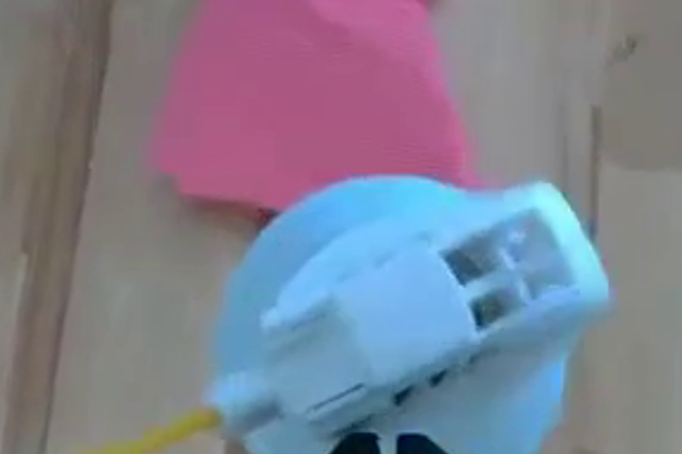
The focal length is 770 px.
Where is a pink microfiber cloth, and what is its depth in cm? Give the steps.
Position in the image: (310, 105)
Opposite edges: (177, 58), (440, 58)
Size in the image = 440 - 177 = 263 px
Real size: about 9.7 cm
Distance from the camera = focal length * real size / size in the image = 770 * 9.7 / 263 = 28.4 cm
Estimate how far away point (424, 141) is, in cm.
27.5
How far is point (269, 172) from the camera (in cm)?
28.0
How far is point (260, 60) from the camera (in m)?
0.277
